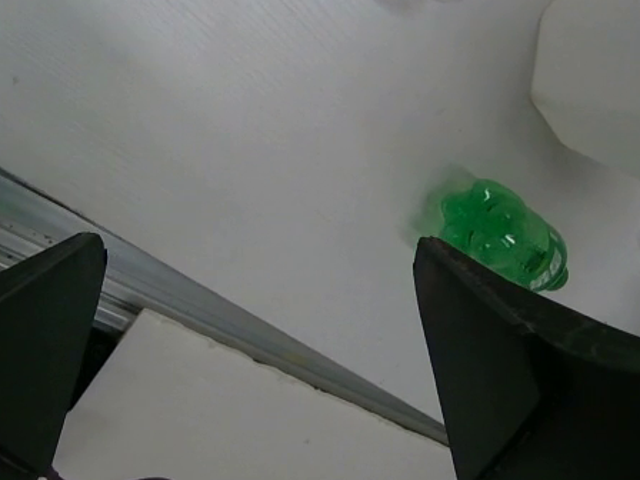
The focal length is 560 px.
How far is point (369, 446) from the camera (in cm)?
49.8
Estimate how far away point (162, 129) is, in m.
0.342
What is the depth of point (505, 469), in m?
0.091
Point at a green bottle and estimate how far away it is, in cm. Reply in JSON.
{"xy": [479, 217], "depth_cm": 38.8}
